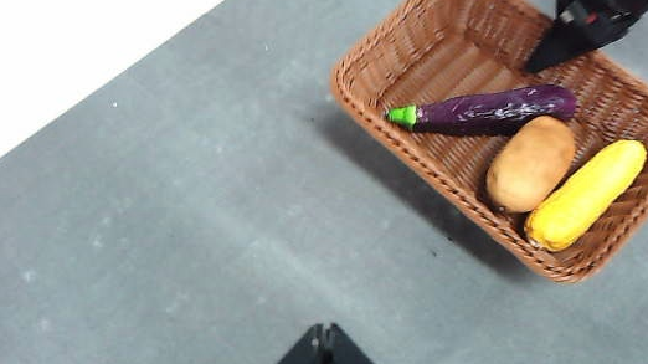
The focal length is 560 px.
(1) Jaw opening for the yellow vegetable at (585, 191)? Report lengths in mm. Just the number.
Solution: 45
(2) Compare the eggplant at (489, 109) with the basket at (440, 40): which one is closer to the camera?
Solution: eggplant
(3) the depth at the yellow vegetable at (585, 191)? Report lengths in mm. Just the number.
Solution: 515
